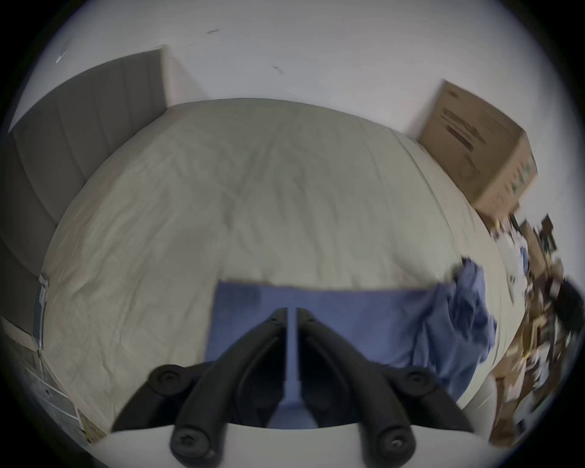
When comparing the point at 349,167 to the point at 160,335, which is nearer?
the point at 160,335

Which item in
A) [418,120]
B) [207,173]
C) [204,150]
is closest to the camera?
[207,173]

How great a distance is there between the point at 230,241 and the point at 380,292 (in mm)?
215

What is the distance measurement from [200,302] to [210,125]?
51.7 centimetres

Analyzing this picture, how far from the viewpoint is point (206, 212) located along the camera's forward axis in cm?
24.1

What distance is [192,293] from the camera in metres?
0.173

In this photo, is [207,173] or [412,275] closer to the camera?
[412,275]

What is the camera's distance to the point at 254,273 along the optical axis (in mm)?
202

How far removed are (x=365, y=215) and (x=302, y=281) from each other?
17.2cm

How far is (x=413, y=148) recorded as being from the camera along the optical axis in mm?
665

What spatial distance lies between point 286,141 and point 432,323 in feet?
1.595

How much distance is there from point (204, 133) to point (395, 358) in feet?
2.076

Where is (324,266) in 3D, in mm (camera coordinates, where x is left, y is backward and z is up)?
(-42, -223, -41)

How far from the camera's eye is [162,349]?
0.127m

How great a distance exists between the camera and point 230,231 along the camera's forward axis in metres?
0.230

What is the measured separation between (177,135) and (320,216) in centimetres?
49.0

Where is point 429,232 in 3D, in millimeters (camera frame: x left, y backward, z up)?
(-301, -304, 5)

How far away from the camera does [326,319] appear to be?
183 mm

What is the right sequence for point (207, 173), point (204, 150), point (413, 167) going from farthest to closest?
point (413, 167)
point (204, 150)
point (207, 173)

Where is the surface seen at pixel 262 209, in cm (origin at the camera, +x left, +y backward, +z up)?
(4.7, -26.1, 3.9)

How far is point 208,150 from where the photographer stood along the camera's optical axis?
1.123ft

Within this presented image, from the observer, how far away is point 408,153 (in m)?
0.581
